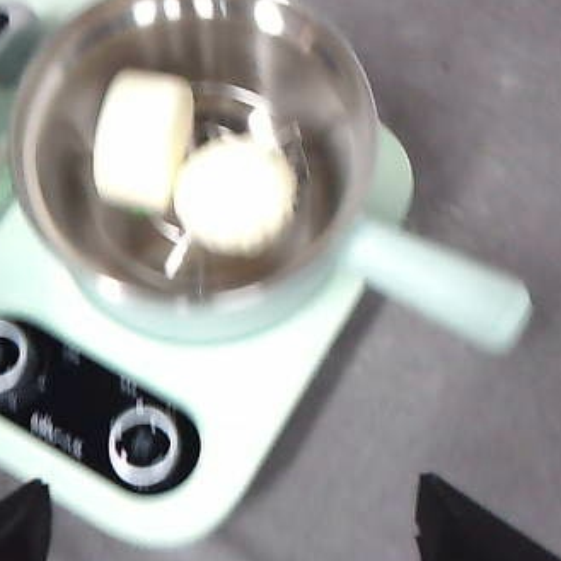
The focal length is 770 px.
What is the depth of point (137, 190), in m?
0.344
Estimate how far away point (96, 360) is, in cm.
38.4
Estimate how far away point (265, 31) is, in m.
0.334
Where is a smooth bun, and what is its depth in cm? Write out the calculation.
Pixel: (140, 137)
Opposite edges: (128, 207), (157, 74)
Size in pixels = √((157 - 128)² + (207 - 74)²) = 136 px
Physical size ≈ 6.1 cm
Distance = focal length × physical size / size in pixels = 770 × 6.1 / 136 = 34.5 cm
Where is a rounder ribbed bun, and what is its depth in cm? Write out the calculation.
Pixel: (236, 193)
Opposite edges: (206, 250), (262, 145)
Size in pixels = √((262 - 206)² + (250 - 145)²) = 119 px
Physical size ≈ 5.4 cm
Distance = focal length × physical size / size in pixels = 770 × 5.4 / 119 = 34.9 cm
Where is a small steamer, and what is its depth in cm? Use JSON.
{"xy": [329, 74], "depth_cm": 31.4}
